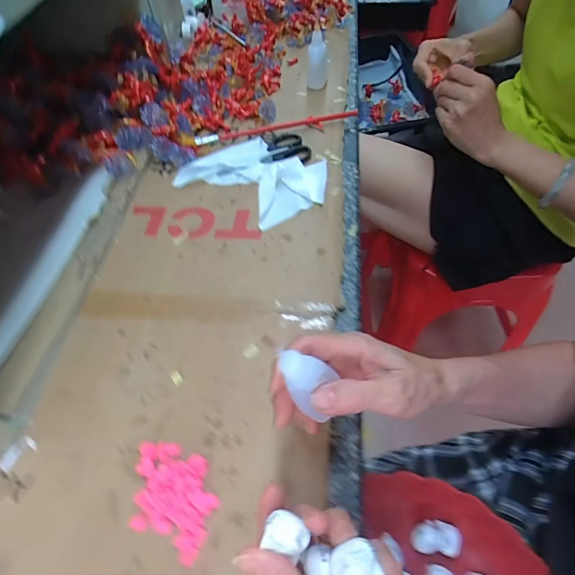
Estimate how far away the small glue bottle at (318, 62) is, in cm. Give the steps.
Opposite edges: (317, 26), (316, 90)
Real size ≈ 10.2 cm
Apparent size = √((317 − 316)² + (90 − 26)²) = 64 px
Focal length ≈ 380 px
Distance from the camera = focal length × real size / apparent size = 380 × 10.2 / 64 = 60.6 cm
